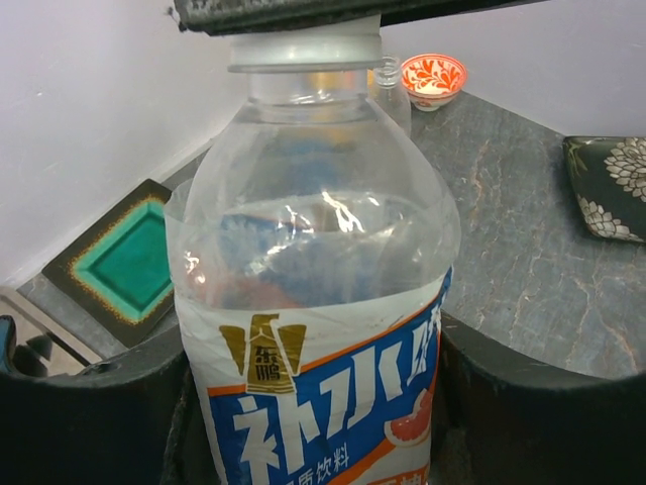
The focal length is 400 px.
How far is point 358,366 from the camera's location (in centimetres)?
7.3

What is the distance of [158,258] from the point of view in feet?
1.847

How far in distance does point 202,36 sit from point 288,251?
2.176 feet

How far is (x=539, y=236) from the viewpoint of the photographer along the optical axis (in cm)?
54.5

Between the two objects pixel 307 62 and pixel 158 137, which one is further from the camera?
pixel 158 137

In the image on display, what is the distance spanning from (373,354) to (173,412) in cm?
4.1

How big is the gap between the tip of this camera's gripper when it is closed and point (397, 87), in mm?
356

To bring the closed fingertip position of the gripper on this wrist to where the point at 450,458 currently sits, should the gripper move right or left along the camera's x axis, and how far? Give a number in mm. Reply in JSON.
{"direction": "right", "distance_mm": 29}

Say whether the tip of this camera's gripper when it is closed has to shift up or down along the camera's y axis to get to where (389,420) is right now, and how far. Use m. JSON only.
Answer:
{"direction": "down", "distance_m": 0.017}

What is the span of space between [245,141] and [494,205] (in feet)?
1.845

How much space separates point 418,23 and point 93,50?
0.562 m

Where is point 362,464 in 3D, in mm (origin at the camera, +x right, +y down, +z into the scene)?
(7, 45, 81)

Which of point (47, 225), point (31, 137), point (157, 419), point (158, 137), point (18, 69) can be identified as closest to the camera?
point (157, 419)

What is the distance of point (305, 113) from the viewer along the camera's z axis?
8.1cm

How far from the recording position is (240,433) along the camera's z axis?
0.250 ft

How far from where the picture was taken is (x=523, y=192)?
1.930 feet

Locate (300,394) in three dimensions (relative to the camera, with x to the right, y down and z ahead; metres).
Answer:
(-0.005, 0.028, 0.072)

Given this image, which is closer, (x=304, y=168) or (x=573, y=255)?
(x=304, y=168)

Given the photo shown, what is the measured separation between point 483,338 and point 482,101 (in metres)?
0.710

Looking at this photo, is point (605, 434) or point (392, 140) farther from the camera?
point (392, 140)

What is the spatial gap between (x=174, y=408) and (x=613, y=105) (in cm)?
76.4

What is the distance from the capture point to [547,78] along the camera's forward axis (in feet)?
2.153

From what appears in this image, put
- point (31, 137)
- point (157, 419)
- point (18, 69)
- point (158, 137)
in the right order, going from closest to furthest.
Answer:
1. point (157, 419)
2. point (18, 69)
3. point (31, 137)
4. point (158, 137)

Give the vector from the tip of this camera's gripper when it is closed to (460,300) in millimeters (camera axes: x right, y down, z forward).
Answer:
(170, 54, 356)

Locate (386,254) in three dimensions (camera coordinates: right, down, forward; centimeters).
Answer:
(1.0, 0.2, 7.0)

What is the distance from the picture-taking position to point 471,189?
60.0 centimetres

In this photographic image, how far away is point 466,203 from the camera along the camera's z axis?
0.586m
